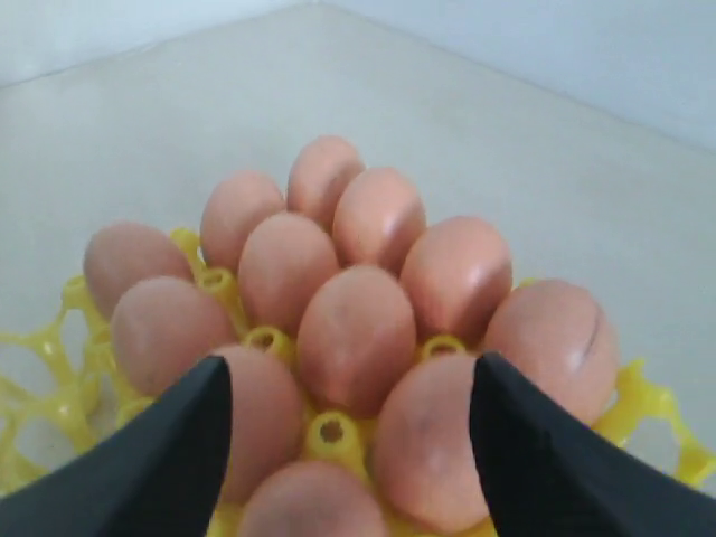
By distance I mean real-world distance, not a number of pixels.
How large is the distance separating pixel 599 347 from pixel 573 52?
31.9 cm

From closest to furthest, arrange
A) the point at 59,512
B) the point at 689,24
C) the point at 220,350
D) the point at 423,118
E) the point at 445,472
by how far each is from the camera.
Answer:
the point at 59,512 < the point at 445,472 < the point at 220,350 < the point at 689,24 < the point at 423,118

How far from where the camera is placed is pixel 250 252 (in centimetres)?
22.6

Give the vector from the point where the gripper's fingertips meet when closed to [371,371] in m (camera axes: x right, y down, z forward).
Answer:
(0.006, 0.011, 0.066)

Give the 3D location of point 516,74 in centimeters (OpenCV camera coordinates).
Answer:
(14.0, -14.9, 48.5)

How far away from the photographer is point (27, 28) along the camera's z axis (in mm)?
588

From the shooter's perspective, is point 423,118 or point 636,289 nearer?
point 636,289

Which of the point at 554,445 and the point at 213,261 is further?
the point at 213,261

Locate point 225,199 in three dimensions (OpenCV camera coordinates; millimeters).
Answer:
(-61, -21, 259)

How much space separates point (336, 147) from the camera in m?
0.275

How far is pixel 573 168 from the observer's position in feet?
1.205

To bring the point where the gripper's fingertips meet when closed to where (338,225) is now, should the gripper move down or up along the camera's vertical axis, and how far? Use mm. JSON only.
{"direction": "up", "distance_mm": 40}

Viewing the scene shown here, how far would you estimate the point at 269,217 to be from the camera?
248 millimetres

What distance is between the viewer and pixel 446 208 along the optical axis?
13.61 inches

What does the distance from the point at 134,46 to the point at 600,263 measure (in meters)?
0.584

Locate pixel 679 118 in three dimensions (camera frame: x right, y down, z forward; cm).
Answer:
(21.8, -8.6, 37.5)

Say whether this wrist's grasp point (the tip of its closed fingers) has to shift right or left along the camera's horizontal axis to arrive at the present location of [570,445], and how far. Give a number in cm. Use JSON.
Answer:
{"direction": "right", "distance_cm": 3.2}

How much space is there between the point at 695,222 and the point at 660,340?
98mm

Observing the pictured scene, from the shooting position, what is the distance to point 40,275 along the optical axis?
1.107ft

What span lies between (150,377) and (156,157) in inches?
11.40

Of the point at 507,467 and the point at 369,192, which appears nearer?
the point at 507,467

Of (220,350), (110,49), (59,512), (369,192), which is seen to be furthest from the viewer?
(110,49)

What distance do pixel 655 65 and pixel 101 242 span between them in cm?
36.0

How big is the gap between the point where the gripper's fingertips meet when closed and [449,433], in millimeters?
52

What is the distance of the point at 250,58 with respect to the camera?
60.0 centimetres

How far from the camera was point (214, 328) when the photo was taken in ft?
0.678

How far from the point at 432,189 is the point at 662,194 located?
13.7cm
